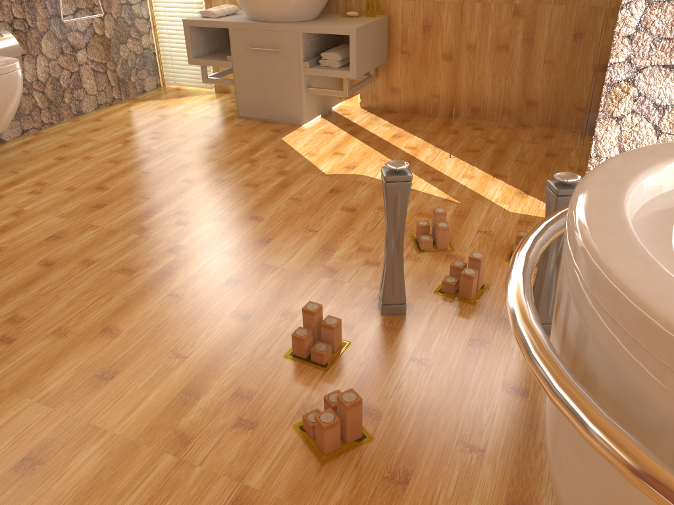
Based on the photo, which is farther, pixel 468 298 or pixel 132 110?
pixel 132 110

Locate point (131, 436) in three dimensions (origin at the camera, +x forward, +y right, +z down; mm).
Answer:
(1391, -489, 438)

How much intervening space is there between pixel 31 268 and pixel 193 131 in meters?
1.58

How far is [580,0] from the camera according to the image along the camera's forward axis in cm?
283

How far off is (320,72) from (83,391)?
231 cm

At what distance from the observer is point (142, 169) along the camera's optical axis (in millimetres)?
2917

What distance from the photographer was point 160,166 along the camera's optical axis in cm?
296

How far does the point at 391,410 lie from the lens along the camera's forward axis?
145 cm

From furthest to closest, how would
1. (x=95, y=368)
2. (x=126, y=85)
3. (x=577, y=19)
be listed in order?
(x=126, y=85), (x=577, y=19), (x=95, y=368)

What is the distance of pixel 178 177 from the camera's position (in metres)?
2.82

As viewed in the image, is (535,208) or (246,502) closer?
(246,502)

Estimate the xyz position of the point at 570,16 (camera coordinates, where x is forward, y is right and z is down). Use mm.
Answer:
(2841, 1139, -1152)

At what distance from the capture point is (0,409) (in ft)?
4.85

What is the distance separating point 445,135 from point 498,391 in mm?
2069

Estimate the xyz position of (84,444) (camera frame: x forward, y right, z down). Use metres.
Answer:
(1.37, -0.59, 0.45)

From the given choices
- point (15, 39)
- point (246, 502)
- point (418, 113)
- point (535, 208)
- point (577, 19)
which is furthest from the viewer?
point (418, 113)

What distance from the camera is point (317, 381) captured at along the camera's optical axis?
155cm

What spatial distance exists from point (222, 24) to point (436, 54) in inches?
50.1

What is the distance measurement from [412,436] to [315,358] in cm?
36

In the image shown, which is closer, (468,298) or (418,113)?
(468,298)

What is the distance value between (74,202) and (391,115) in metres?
1.95

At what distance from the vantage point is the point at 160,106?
3932 millimetres

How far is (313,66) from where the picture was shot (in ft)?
11.0
